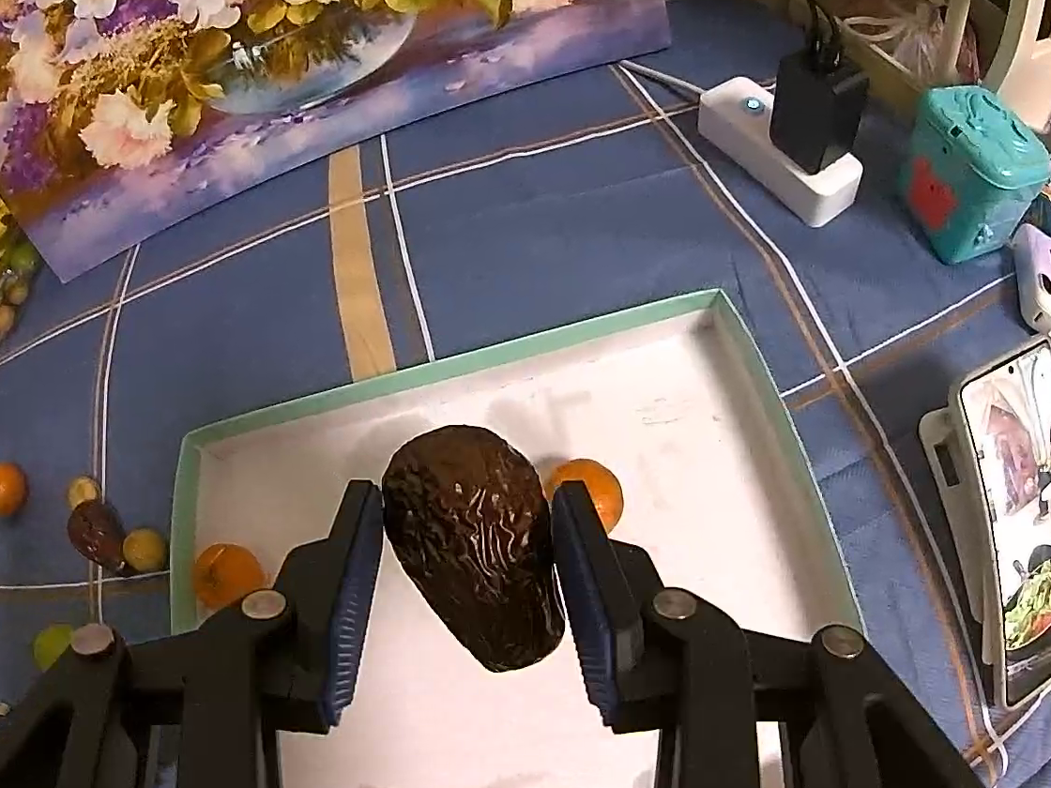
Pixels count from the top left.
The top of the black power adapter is 9.2 cm above the table.
